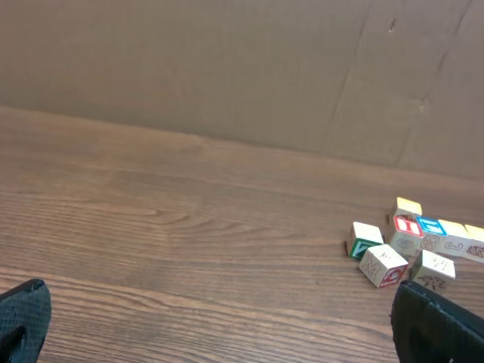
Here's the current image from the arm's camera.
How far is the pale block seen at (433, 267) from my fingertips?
approximately 33.0 centimetres
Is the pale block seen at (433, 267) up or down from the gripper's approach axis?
down
